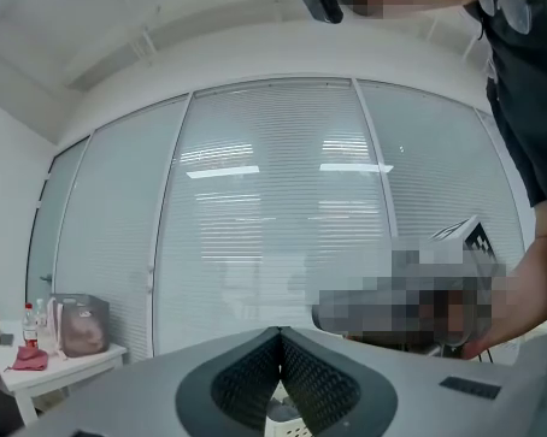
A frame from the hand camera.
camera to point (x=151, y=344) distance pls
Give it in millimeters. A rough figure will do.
639
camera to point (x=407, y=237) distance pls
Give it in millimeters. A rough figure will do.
688
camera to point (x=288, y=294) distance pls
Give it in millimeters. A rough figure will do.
689
